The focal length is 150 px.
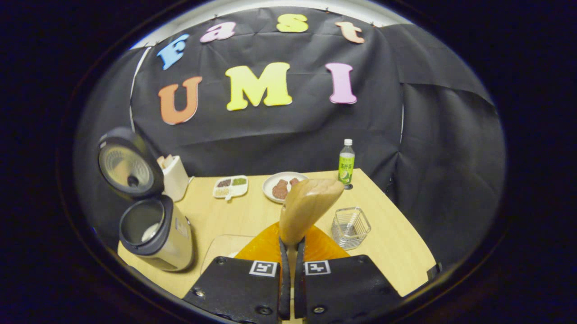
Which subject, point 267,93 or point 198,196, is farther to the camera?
point 267,93

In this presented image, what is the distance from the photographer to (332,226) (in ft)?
1.173

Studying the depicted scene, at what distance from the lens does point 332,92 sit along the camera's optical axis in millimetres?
691

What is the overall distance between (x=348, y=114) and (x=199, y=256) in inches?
39.14

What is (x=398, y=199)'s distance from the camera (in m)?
0.827

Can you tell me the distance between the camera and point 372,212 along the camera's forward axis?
0.415 meters

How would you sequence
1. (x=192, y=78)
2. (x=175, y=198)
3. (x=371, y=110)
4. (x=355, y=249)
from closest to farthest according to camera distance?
1. (x=355, y=249)
2. (x=175, y=198)
3. (x=192, y=78)
4. (x=371, y=110)

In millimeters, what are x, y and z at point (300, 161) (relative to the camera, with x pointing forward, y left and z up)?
(837, -67, 23)

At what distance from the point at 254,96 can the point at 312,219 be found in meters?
0.766

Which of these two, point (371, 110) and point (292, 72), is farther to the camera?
point (371, 110)

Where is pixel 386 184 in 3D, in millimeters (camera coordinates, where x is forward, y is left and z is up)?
(949, -769, -180)

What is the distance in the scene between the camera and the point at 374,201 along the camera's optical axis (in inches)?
18.30

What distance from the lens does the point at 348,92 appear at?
0.691 m

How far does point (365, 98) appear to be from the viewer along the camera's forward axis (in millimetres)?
702

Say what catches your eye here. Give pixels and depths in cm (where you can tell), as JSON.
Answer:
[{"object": "wooden spoon", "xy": [309, 204], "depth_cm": 8.0}, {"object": "green-labelled bottle", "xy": [346, 161], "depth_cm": 53.1}, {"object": "clear flat tray", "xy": [223, 247]}, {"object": "rice cooker", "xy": [155, 231]}, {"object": "white container", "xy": [174, 177], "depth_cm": 45.7}, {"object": "table", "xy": [396, 243], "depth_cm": 27.0}]

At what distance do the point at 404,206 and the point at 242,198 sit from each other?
1071 mm

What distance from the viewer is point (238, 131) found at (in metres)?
0.724

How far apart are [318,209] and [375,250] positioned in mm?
375
